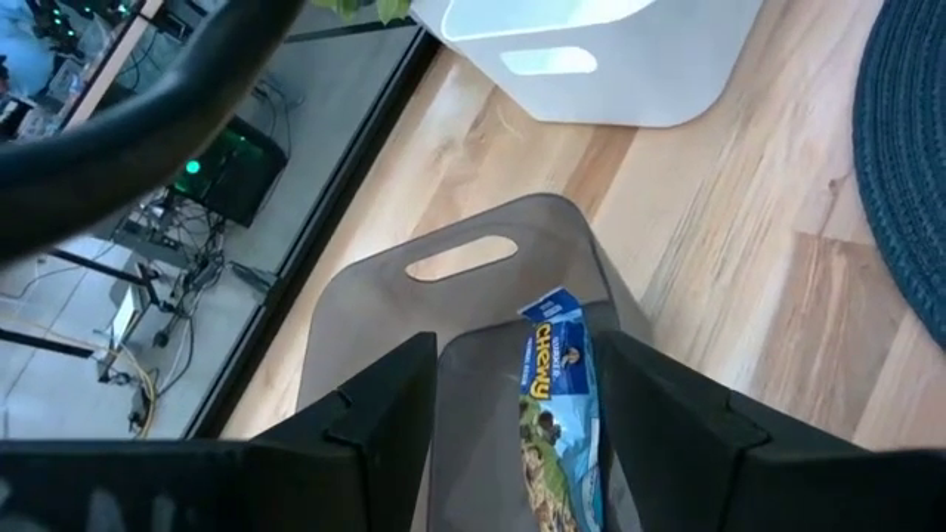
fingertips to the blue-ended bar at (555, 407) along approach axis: 7 centimetres.
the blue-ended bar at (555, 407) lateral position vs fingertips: 2 centimetres right.
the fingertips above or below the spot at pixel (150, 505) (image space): Above.
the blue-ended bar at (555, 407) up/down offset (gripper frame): 6 centimetres down.
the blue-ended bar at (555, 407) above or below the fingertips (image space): Below.
